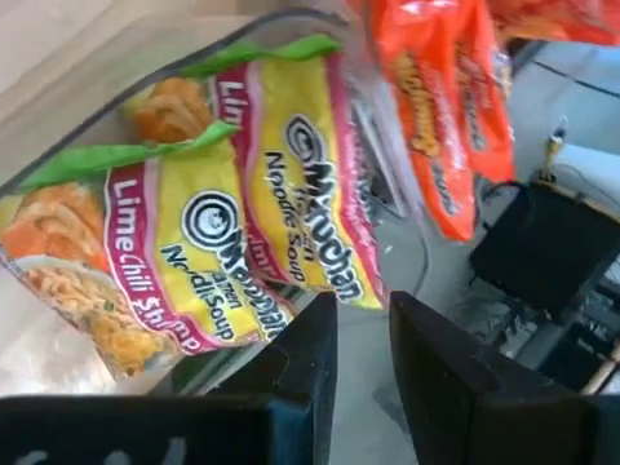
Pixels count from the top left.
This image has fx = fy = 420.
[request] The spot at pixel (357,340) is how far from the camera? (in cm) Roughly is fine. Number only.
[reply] 206
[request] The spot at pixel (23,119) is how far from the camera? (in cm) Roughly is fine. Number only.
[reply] 18
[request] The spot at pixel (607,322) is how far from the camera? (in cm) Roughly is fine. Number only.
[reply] 224
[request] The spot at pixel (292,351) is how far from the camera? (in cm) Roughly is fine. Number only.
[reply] 7
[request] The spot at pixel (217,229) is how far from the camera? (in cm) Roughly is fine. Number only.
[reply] 16
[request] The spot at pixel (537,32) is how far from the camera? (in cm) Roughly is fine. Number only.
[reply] 27
